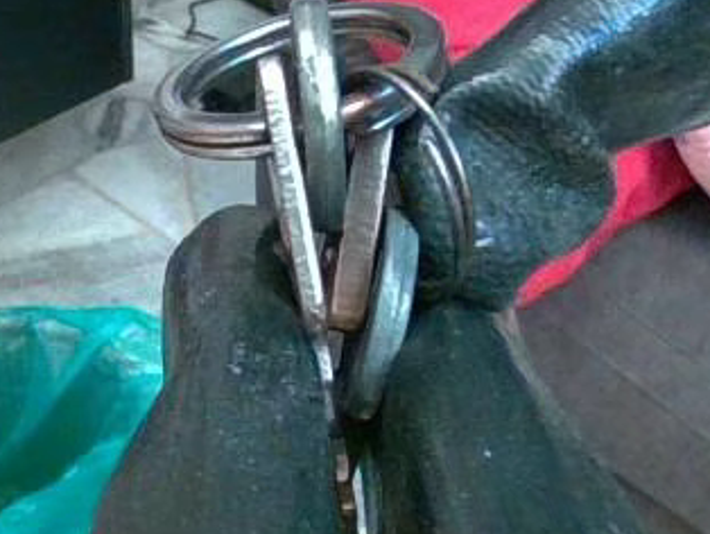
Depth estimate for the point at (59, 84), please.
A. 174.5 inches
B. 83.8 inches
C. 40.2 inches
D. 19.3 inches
C
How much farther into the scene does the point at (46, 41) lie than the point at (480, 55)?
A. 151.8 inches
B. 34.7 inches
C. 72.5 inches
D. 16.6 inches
B
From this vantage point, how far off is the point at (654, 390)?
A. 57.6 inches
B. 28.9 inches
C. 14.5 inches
B
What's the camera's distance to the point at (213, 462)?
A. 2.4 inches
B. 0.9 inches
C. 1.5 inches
A
